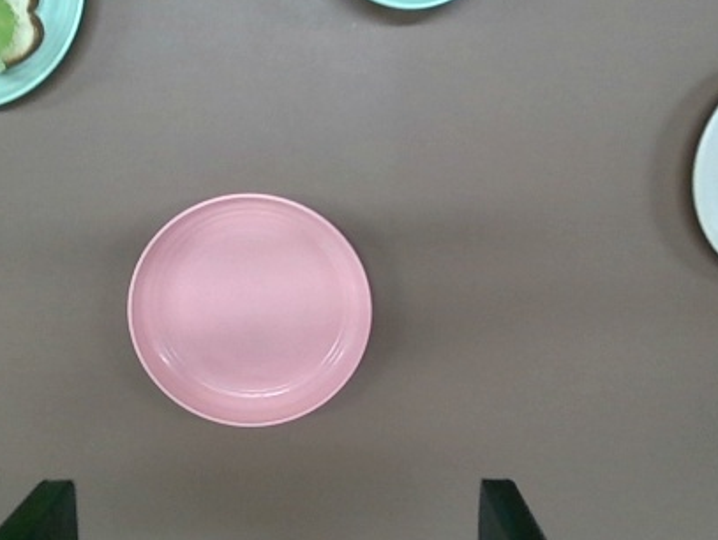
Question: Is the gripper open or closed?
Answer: The gripper is open, with its two fingers apart.

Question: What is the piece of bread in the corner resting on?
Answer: The piece of bread is on a turquoise plate.

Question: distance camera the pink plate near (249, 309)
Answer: It's roughly 57.6 centimeters from the lens.

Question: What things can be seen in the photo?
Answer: Plates, part of a bread slice with something green, gripper fingers

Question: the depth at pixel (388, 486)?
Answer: 62.9 centimeters from the camera.

